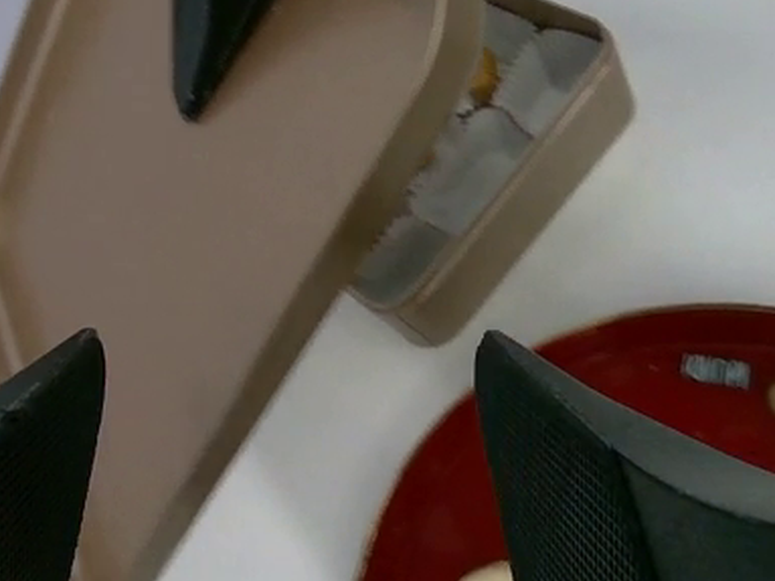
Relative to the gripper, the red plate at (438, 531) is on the right.
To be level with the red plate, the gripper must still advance 0.062 m.
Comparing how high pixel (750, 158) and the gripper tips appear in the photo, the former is higher.
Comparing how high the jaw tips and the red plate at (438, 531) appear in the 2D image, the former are higher.
